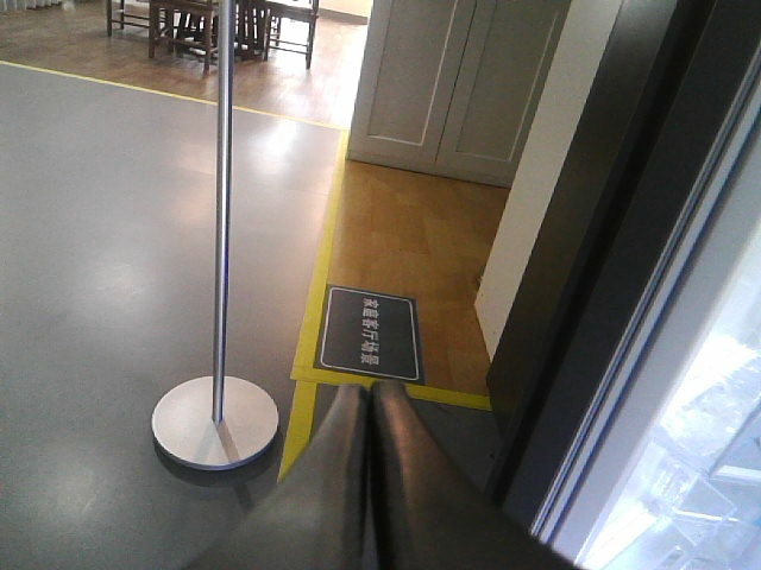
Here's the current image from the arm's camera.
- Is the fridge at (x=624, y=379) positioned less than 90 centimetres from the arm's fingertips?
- yes
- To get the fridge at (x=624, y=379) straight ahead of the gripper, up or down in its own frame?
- down
